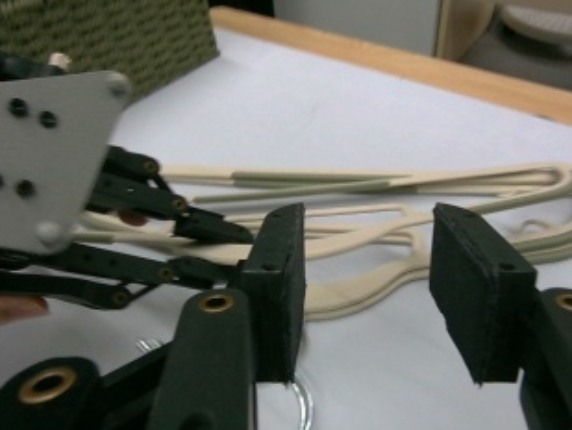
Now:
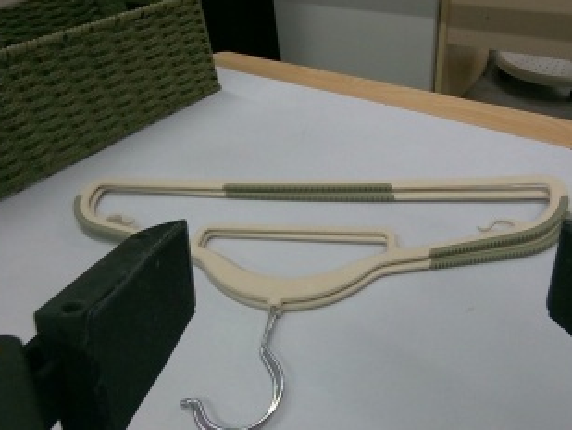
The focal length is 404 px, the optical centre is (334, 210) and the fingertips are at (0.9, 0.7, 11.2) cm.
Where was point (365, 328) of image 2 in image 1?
[394, 342]
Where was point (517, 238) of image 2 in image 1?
[551, 242]
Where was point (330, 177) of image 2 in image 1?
[346, 164]
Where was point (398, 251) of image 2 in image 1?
[425, 254]
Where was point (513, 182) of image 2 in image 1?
[542, 174]
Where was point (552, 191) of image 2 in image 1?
out of view
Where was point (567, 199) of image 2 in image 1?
out of view
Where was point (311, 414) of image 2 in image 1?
out of view
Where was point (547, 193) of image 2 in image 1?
out of view
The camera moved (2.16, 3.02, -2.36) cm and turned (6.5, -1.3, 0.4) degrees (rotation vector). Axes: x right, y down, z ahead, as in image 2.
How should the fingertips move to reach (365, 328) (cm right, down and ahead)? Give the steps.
Same point in image 1: (394, 342)
Lens distortion: small
With the camera's turn undone = (394, 342) rotated by (-6.5, 1.3, -0.4) degrees = (407, 395)
Parallax in y = 395 − 328 = 67 px
Pixels from centre = 395 − 210 = 185 px
Depth = (focal length × move down − pixels from centre × move ahead) ÷ parallax = (404 × 3.02 − 185 × (-2.36)) ÷ 67 = (1220.08 − (-436.6)) ÷ 67 = 1656.68 ÷ 67 = 24.7 cm
Right of the camera = (x − centre x) × depth ÷ focal length = (365 − 334) × 24.7 ÷ 404 = 1.9 cm
Down from the camera = (y − centre y) × depth ÷ focal length = (328 − 210) × 24.7 ÷ 404 = 7.2 cm
Offset = (right, down, depth) − fingertips = (1.9, 7.2, 24.7) − (0.9, 0.7, 11.2) = (1.0, 6.5, 13.5) cm
Between the fingers? no
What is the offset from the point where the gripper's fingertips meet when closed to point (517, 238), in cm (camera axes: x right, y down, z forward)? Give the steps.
Same point in image 1: (551, 242)
Lens distortion: small
With the camera's turn undone = (551, 242) rotated by (-6.5, 1.3, -0.4) degrees = (567, 288)
Parallax in x = 567 − 517 = 50 px
Pixels from centre = 567 − 334 = 233 px
Depth = (focal length × move right − pixels from centre × move ahead) ÷ parallax = (404 × 2.16 − 233 × (-2.36)) ÷ 50 = (872.64 − (-549.88)) ÷ 50 = 1422.52 ÷ 50 = 28.5 cm
Right of the camera = (x − centre x) × depth ÷ focal length = (517 − 334) × 28.5 ÷ 404 = 12.9 cm
Down from the camera = (y − centre y) × depth ÷ focal length = (238 − 210) × 28.5 ÷ 404 = 2.0 cm
Offset = (right, down, depth) − fingertips = (12.9, 2.0, 28.5) − (0.9, 0.7, 11.2) = (12.0, 1.3, 17.3) cm
Between the fingers? no
